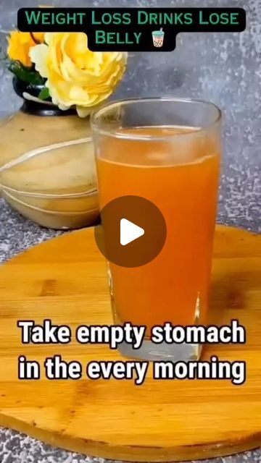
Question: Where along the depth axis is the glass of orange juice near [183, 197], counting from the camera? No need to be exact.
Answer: Approx. 21 inches.

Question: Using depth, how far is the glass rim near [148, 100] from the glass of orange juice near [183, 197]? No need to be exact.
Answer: Approx. 3 inches.

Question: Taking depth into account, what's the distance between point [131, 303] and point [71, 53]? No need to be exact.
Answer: Approx. 8 inches.

